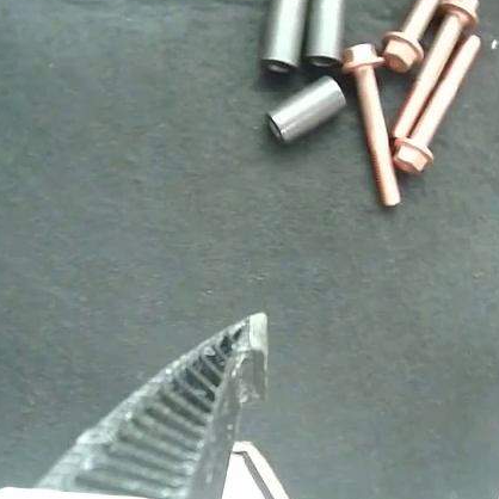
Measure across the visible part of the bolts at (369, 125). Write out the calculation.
True span ≈ 7.3 cm
Endpoints: (360, 44), (379, 199)
Span in pixels = √((379 − 360)² + (199 − 44)²) = 156 px
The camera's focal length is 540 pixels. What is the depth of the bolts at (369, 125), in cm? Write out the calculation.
Distance from the camera = focal length × true span ÷ span in pixels = 540 × 7.3 ÷ 156 = 25.3 cm
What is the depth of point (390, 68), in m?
0.265
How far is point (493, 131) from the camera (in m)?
0.277
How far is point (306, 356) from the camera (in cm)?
26.8
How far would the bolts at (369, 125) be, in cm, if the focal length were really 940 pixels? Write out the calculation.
Distance from the camera = focal length × true span ÷ span in pixels = 940 × 7.3 ÷ 156 = 44.0 cm
